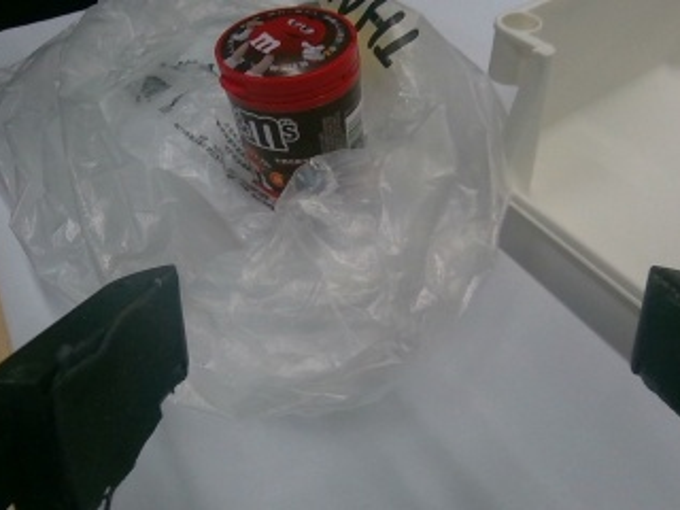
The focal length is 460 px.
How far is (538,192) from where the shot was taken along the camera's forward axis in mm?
234

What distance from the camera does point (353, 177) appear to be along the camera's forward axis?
0.208 m

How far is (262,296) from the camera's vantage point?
0.616ft

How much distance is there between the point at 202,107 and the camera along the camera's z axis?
0.274m

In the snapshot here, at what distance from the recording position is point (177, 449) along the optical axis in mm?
177

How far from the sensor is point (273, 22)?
0.214 metres

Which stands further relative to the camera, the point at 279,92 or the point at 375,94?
the point at 375,94

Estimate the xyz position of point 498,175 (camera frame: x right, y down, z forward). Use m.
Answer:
(0.068, -0.034, 0.195)

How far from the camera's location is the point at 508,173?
20.2 cm

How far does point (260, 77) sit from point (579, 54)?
163mm

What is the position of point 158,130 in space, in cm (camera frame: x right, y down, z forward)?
(-10.6, -7.3, 27.6)

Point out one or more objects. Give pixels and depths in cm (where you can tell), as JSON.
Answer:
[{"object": "red-lidded candy jar", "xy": [290, 90], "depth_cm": 19.3}, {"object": "empty white bin", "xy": [542, 128]}, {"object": "clear plastic bag", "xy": [268, 232]}]

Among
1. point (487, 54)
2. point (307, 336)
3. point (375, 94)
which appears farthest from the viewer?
point (487, 54)

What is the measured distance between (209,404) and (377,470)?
64mm

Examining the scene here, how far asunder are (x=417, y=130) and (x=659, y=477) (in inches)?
6.70

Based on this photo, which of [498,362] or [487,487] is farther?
[498,362]

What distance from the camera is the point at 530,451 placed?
0.539 ft

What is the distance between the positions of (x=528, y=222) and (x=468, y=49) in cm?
18.5
